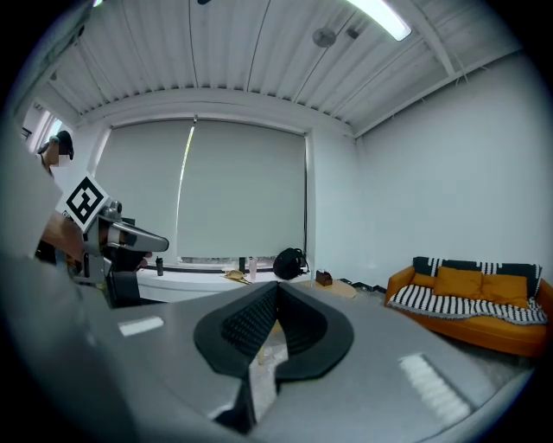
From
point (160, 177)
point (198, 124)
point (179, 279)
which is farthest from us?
point (198, 124)

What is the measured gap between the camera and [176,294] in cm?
113.5

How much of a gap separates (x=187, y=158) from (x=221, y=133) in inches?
22.70

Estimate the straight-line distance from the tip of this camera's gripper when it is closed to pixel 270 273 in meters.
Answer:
1.70

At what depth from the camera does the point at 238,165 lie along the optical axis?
1615 millimetres

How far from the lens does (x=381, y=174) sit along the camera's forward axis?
168.8 cm

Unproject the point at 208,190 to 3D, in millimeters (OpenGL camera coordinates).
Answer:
(-876, 356, -1492)

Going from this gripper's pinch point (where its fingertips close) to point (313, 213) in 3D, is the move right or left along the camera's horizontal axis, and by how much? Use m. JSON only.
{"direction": "right", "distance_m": 0.475}

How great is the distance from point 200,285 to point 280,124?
241.8cm

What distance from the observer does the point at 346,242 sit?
181.6 cm

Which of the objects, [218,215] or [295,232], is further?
[295,232]

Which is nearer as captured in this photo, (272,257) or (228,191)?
(228,191)

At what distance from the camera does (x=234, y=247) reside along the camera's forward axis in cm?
157.4

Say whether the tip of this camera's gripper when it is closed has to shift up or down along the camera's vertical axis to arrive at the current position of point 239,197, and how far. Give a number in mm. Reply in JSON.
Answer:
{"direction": "up", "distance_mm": 330}

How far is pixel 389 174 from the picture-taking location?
61.42 inches

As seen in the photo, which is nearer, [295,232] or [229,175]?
[229,175]

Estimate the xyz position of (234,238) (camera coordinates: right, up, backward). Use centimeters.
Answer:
(-55.7, -23.9, -157.9)

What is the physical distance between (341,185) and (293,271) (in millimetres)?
1426

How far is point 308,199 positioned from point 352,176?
0.90 metres

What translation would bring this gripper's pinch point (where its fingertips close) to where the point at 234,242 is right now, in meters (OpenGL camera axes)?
(-0.551, -0.240, -1.469)

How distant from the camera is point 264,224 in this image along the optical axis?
170.8 centimetres

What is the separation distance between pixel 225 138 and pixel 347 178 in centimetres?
192.0

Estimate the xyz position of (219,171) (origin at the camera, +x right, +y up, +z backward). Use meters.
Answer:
(-0.771, 0.612, -1.536)

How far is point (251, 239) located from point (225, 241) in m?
0.34

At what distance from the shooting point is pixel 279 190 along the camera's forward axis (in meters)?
1.78

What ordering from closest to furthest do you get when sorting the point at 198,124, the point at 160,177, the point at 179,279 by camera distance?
the point at 179,279, the point at 160,177, the point at 198,124

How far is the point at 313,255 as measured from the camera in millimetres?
1704
